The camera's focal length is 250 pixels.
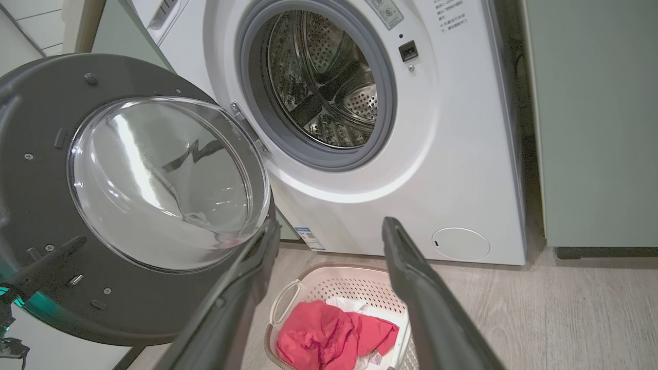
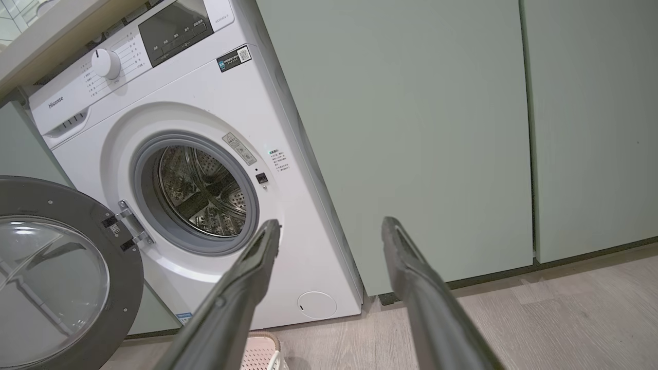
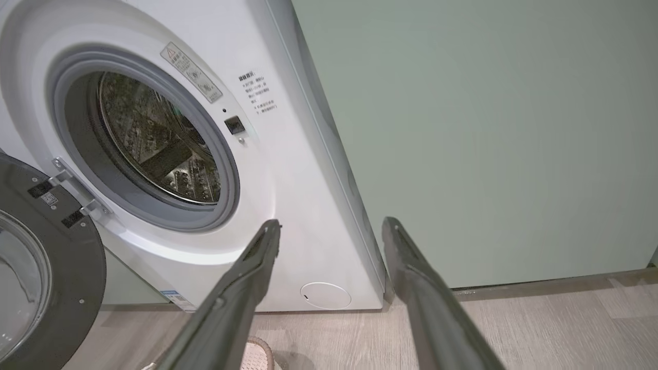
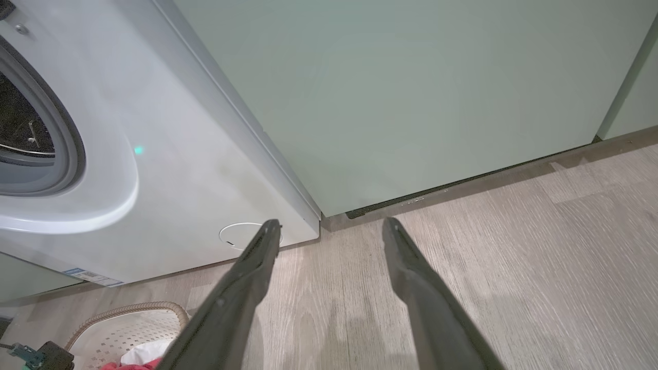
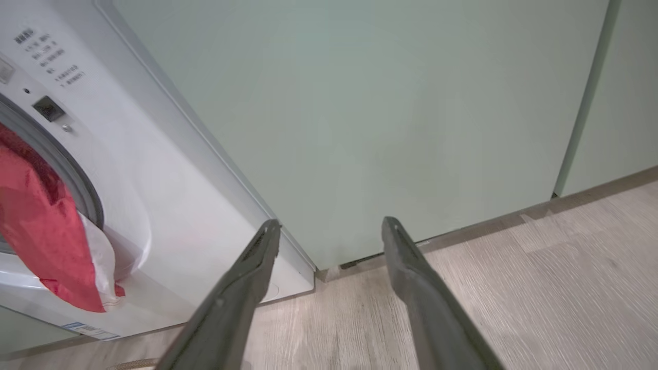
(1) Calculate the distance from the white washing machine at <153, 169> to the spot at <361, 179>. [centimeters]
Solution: About 24.0 cm.
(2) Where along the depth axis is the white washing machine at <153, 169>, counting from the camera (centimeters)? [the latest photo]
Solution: About 27.2 cm.
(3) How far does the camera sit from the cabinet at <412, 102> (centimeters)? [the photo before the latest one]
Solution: About 26.5 cm.
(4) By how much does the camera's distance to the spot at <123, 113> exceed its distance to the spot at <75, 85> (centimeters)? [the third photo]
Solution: About 14.4 cm.
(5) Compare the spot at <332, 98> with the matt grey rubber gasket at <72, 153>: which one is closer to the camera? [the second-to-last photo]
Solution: The spot at <332, 98>.
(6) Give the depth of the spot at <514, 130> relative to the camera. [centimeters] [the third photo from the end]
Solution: About 27.8 cm.
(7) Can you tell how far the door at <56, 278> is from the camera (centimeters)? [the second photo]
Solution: About 51.6 cm.
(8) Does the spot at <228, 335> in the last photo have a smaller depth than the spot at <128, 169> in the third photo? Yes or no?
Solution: Yes.
